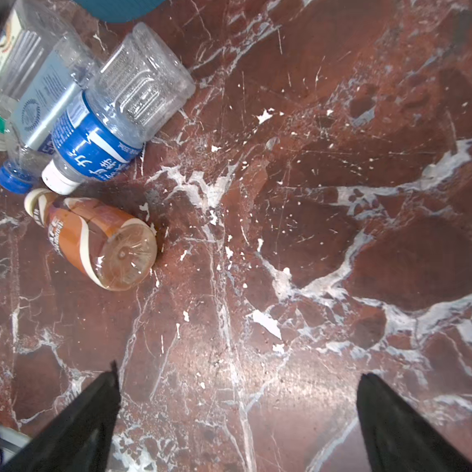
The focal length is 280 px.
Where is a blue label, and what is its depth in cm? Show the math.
Position in the image: (91, 149)
Endpoints: (69, 164), (105, 127)
Size in the image = √((105 − 69)² + (164 − 127)²) = 52 px
True size ≈ 4.4 cm
Distance = focal length × true size ÷ size in the image = 280 × 4.4 ÷ 52 = 23.7 cm
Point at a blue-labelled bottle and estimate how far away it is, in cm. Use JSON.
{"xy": [143, 85], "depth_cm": 21.5}
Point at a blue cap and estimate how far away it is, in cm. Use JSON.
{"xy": [14, 180], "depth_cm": 29.4}
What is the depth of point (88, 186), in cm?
30.5
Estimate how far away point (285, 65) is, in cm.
22.9
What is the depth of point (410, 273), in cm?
18.7
